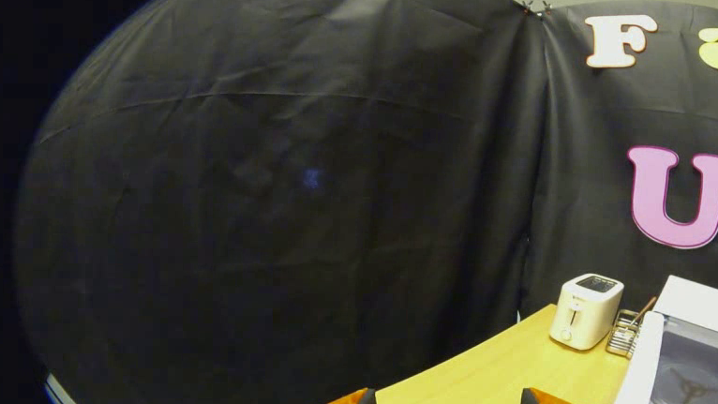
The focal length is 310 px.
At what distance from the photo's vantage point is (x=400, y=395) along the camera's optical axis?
1.327 ft

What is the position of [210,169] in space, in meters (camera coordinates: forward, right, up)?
(0.518, -0.286, 0.083)

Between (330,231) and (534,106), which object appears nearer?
(330,231)

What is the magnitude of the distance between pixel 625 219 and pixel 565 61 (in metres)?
0.669

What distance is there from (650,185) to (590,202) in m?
0.201

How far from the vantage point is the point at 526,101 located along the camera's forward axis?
794 millimetres

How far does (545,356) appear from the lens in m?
0.455

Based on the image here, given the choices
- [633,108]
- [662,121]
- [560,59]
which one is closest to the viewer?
[662,121]

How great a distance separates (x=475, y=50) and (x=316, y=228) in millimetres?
703

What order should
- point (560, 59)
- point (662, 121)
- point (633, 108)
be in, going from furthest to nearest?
point (560, 59) > point (633, 108) > point (662, 121)

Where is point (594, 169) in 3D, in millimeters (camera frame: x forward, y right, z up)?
(682, 670, 152)

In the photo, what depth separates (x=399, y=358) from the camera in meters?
0.636

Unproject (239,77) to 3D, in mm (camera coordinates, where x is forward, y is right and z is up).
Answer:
(531, -264, 295)

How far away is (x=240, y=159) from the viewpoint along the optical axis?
53.9cm

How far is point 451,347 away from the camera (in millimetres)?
754

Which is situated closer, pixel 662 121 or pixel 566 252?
pixel 662 121

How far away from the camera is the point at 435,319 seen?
26.44 inches

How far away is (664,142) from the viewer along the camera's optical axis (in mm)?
474

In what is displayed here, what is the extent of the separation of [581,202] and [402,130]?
1.909 feet

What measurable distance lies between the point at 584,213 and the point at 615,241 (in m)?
0.138

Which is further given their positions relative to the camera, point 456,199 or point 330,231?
point 456,199

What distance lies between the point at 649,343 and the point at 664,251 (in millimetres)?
558

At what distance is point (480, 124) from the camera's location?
0.731m
